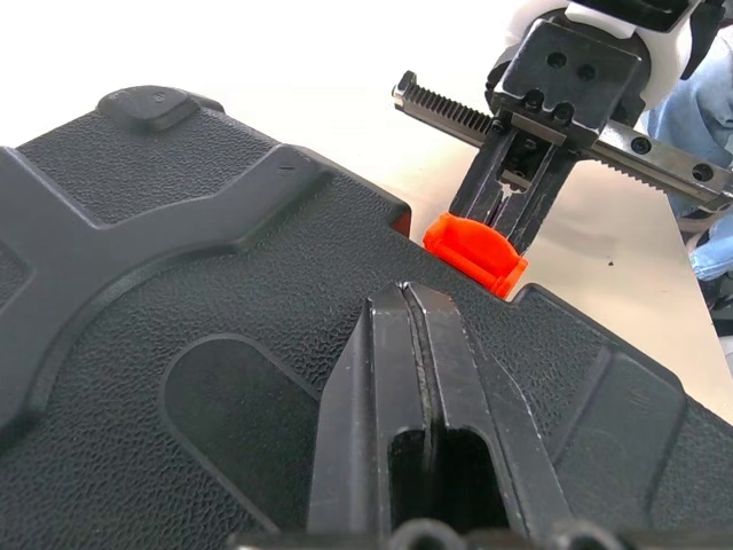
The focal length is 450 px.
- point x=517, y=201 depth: 0.147 m
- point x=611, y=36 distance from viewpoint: 0.139 m
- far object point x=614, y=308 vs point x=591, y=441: point x=614, y=308
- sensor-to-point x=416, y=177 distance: 0.200 m
